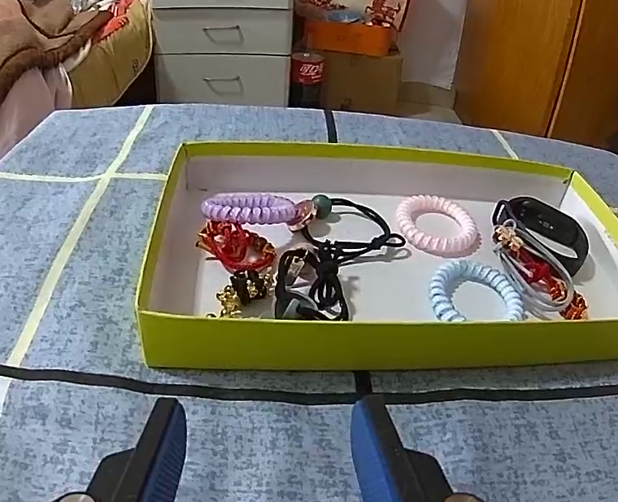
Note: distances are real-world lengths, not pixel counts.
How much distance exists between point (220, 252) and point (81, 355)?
89 mm

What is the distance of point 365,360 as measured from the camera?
0.206 m

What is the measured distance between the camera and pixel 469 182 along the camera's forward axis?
1.074 feet

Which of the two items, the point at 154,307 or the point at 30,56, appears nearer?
the point at 154,307

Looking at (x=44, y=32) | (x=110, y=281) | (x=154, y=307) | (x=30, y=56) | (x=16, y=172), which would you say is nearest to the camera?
(x=154, y=307)

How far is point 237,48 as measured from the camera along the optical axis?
1.289 metres

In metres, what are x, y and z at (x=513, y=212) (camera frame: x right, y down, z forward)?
(0.135, -0.026, 0.311)

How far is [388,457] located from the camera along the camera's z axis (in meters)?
0.088

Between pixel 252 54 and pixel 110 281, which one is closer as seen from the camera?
pixel 110 281

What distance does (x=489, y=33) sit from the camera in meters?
1.377

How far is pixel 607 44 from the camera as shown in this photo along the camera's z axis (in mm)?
903

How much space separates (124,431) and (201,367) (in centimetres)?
4.3

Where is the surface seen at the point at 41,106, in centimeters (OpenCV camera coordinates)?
(-42.2, -23.9, 69.6)

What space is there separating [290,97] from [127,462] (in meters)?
1.564

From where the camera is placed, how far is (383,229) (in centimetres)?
29.0

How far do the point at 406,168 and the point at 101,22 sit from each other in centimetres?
108.4

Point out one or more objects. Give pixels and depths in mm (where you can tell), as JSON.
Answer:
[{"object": "lime-green tray", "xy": [404, 345], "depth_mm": 201}, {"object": "purple coil band", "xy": [250, 209]}, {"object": "pink coil band", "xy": [438, 223]}, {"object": "light blue coil band", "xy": [475, 290]}, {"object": "black smart band", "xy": [546, 223]}]

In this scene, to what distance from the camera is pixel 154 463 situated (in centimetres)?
8.4
